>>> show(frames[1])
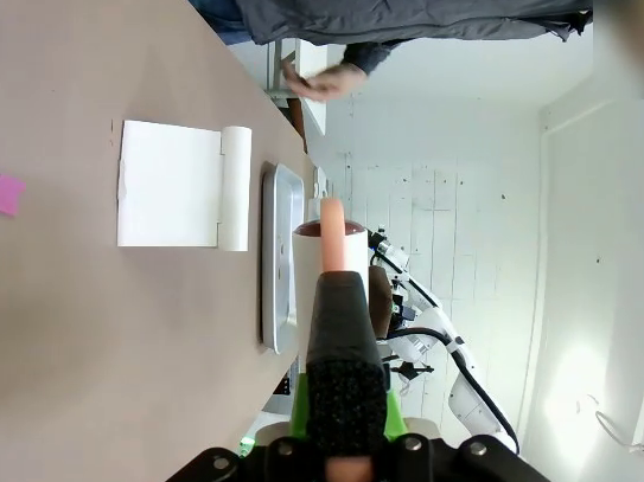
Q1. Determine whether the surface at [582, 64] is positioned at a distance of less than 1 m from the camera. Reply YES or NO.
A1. NO

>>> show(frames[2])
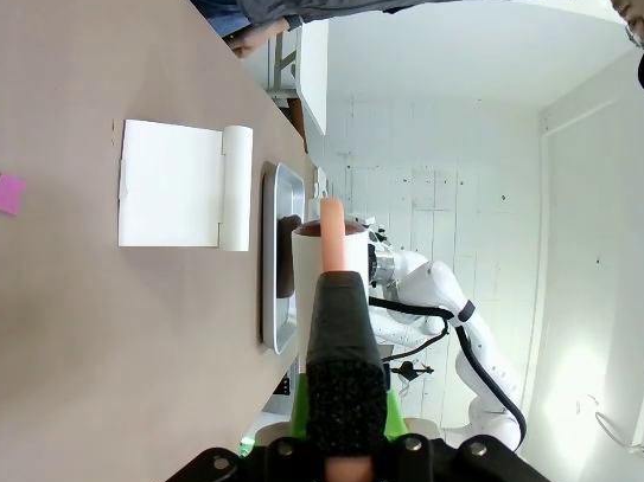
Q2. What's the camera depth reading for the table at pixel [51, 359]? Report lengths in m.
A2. 0.23

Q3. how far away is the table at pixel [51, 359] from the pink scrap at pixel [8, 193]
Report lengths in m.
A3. 0.11

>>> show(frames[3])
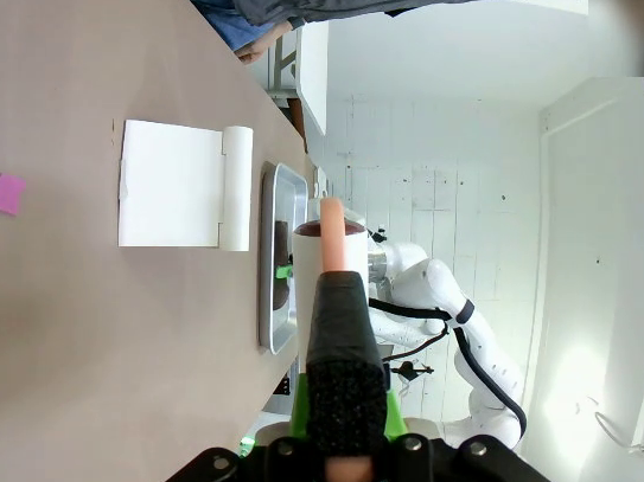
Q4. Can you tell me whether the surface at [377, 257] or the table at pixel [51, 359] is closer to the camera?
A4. table at pixel [51, 359]

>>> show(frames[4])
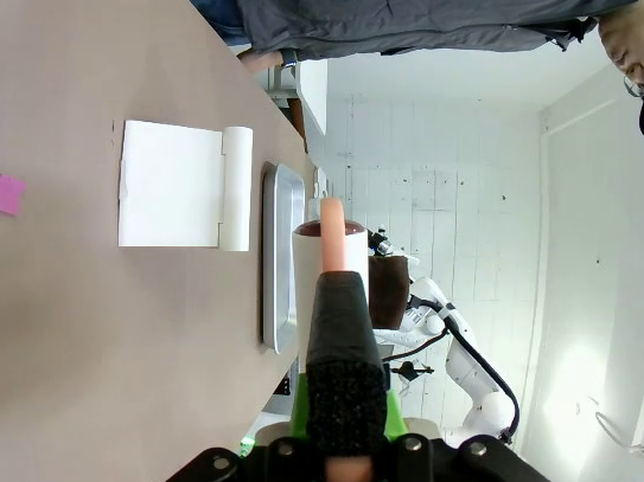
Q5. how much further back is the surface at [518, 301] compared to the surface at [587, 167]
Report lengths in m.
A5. 0.86

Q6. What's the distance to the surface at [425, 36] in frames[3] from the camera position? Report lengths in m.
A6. 2.75

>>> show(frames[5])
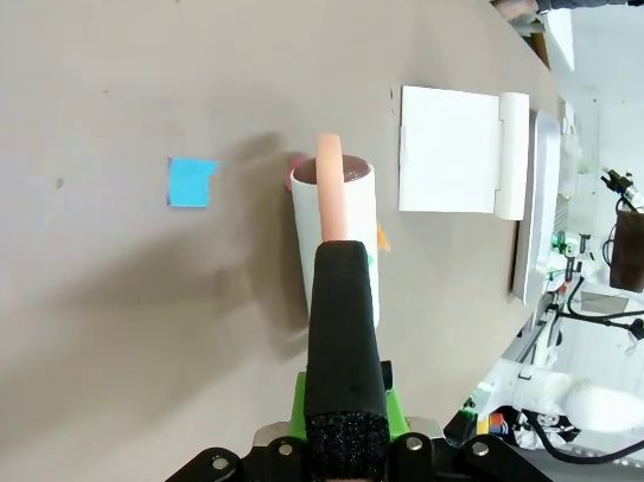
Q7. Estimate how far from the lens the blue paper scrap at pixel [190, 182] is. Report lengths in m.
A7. 0.19

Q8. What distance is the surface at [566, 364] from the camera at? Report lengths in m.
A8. 3.33

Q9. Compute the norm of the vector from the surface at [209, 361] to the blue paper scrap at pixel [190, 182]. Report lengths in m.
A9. 0.09

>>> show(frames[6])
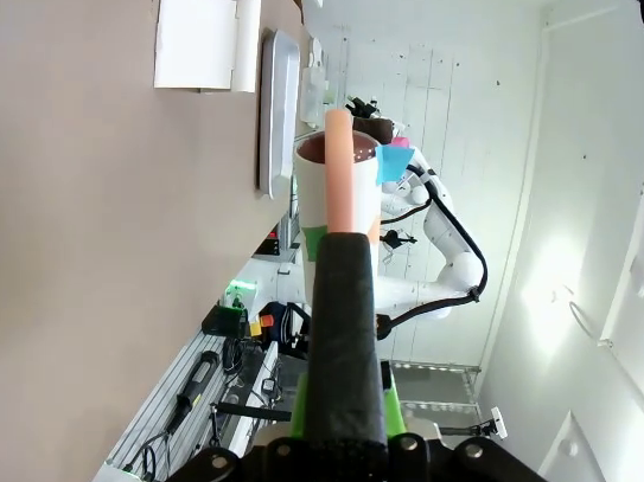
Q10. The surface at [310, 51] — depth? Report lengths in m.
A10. 2.33

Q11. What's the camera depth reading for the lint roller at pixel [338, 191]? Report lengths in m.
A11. 0.18

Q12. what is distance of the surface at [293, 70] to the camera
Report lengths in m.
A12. 1.06

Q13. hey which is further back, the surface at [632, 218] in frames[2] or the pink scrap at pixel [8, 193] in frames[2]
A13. surface at [632, 218] in frames[2]

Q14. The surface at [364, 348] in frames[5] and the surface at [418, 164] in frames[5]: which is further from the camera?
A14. surface at [418, 164] in frames[5]

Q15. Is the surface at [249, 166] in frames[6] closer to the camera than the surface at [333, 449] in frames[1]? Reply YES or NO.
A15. NO

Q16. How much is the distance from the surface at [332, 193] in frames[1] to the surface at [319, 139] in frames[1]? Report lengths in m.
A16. 0.52

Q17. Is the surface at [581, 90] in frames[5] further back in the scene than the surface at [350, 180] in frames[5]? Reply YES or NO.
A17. YES

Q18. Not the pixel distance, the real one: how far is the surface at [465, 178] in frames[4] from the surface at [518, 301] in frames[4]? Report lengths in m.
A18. 1.23

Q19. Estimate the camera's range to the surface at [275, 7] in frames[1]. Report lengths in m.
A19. 0.60

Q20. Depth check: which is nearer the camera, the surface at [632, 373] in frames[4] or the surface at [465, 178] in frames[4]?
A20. surface at [632, 373] in frames[4]

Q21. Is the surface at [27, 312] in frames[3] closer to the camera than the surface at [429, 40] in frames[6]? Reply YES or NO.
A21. YES

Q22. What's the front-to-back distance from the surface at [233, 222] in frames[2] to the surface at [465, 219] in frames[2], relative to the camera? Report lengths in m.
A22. 3.36

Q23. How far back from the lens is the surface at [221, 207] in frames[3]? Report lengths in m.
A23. 0.36

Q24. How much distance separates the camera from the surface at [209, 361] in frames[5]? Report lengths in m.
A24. 0.22

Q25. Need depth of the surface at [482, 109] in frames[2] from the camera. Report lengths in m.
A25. 3.68

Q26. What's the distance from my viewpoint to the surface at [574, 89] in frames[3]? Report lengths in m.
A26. 2.92

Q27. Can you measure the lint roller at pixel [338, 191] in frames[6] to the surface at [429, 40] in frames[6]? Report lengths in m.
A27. 3.89

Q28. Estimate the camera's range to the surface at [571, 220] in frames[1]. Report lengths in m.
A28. 3.09

